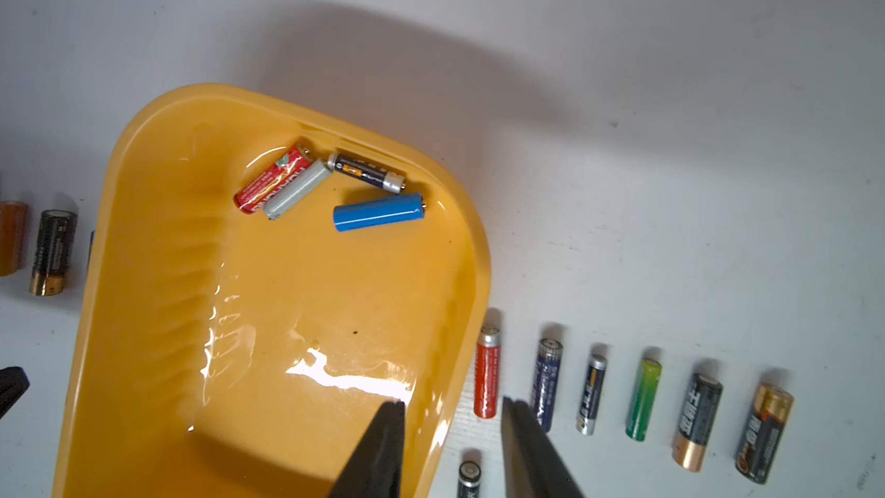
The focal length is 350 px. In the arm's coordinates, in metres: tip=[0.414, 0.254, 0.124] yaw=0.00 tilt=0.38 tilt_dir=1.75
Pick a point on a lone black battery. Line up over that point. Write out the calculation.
Lone black battery: at (468, 496)
Where the gripper would land: (457, 345)
Offset right in the picture ≈ 0.004 m
Offset up in the picture ≈ -0.108 m
Picture right, in the arm's axes = (cos(yaw), sin(yaw)) = (cos(0.00), sin(0.00)) = (1.000, 0.000)
Picture up, in the arm's axes = (-sin(yaw), cos(yaw)) = (0.000, 1.000)
Move = offset right × picture right + offset up × picture up = 0.004 × (1.000, 0.000) + (-0.108) × (0.000, 1.000) = (0.004, -0.108) m
Target = tip + move = (0.414, 0.254) + (0.004, -0.108) = (0.418, 0.146) m
Length of the move = √(0.004² + (-0.108)²) = 0.108 m
Lined up before moving (within 0.02 m)? 0.108 ≥ 0.02, so no
